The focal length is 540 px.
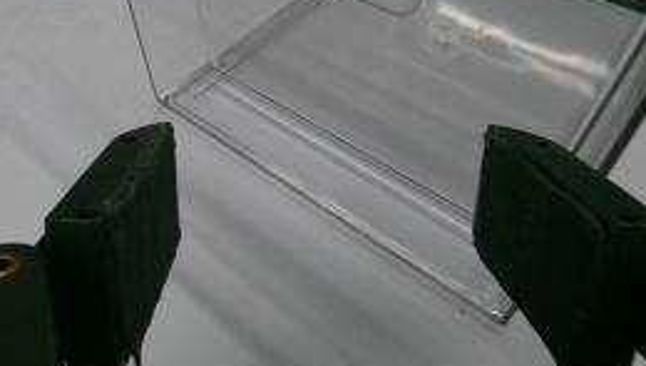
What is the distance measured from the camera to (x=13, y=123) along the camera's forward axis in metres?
0.22

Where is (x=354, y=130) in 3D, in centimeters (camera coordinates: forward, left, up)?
(21.5, -1.2, 2.1)

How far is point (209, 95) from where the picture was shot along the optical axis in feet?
0.75

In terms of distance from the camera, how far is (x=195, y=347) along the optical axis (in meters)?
0.16

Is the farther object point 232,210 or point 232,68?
point 232,68

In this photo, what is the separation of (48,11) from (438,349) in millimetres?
247

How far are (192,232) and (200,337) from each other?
3.8cm

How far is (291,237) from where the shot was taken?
0.19 m

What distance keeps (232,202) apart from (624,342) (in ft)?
0.46

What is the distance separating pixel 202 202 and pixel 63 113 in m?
0.08

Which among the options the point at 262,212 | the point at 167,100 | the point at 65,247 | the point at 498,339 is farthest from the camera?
the point at 167,100

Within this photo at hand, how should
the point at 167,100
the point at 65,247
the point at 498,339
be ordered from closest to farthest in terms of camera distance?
the point at 65,247, the point at 498,339, the point at 167,100

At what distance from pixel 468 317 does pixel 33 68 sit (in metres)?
0.21

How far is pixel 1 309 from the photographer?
0.195 ft

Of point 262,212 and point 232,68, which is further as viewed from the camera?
point 232,68

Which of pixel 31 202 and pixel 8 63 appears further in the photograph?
pixel 8 63

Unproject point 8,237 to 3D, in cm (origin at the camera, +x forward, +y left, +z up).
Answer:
(18.5, 11.2, -2.0)

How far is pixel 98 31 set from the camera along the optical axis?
25.7cm

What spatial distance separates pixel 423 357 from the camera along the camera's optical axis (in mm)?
164

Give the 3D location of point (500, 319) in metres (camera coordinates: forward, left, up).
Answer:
(0.171, -0.053, -0.041)

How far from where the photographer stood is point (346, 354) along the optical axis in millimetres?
164

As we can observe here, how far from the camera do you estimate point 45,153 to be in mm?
209
